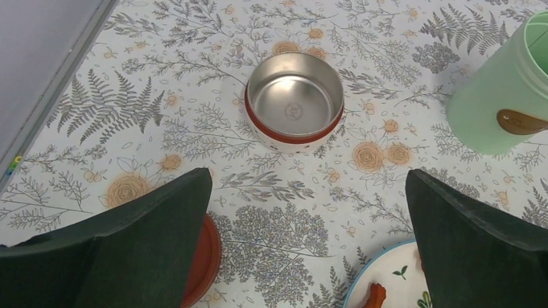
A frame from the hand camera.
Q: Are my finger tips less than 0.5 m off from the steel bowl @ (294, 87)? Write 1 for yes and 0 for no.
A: 1
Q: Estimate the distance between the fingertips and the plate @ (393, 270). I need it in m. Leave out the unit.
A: 0.270
